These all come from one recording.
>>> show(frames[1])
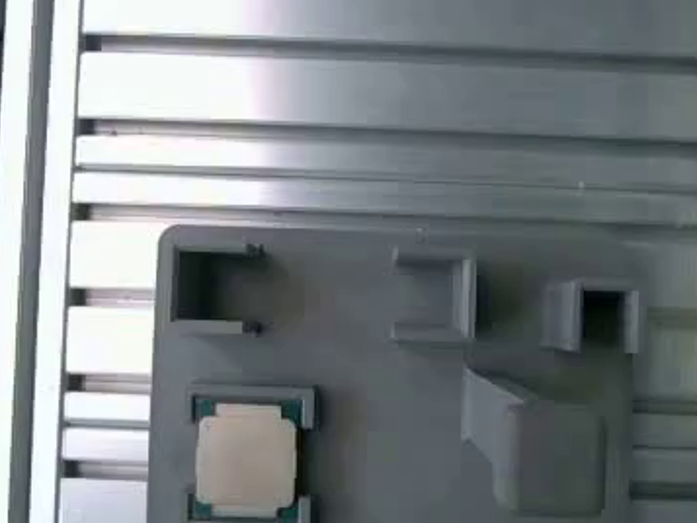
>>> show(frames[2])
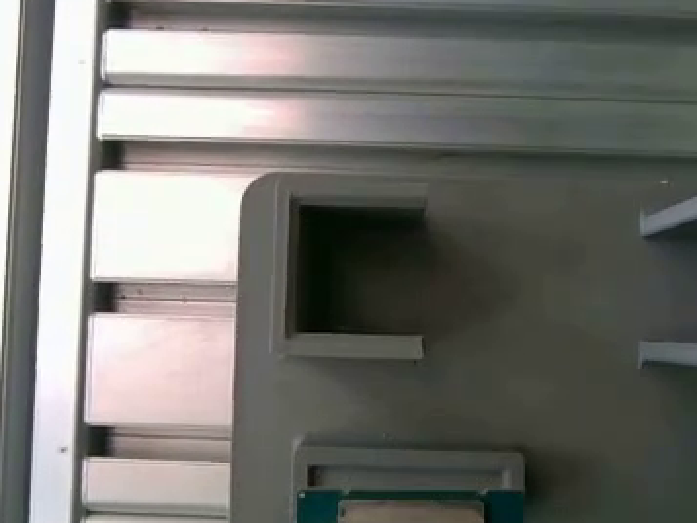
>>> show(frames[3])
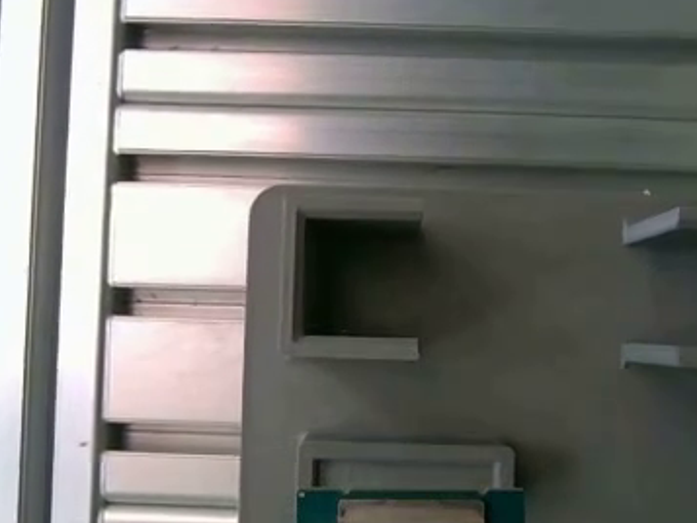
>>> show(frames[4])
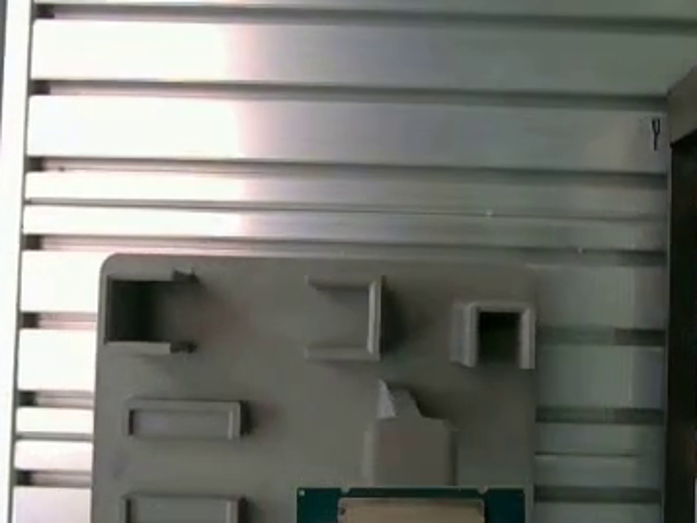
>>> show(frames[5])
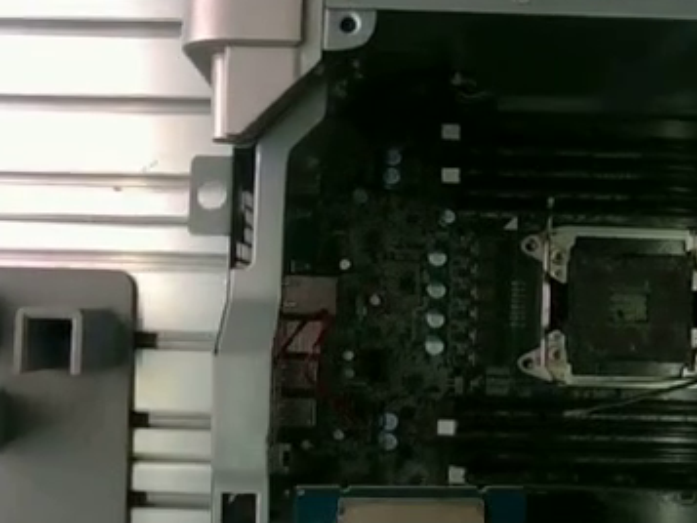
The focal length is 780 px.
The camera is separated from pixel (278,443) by 0.341 m.
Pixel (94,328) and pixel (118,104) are 0.118 m apart.
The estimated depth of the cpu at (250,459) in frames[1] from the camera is 0.335 m.
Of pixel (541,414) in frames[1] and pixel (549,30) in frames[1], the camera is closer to pixel (541,414) in frames[1].
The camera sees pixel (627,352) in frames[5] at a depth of 0.362 m.
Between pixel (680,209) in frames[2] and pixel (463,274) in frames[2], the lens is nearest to pixel (680,209) in frames[2].
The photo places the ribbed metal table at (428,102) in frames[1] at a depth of 0.364 m.
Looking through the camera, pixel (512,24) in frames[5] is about 0.235 m away.
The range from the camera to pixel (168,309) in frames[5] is 0.393 m.
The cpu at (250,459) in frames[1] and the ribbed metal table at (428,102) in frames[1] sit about 0.181 m from each other.
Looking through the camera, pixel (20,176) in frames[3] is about 0.234 m away.
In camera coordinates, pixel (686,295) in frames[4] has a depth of 0.369 m.
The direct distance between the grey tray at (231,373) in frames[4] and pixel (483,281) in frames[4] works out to 0.133 m.
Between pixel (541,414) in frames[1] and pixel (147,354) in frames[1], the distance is 0.209 m.
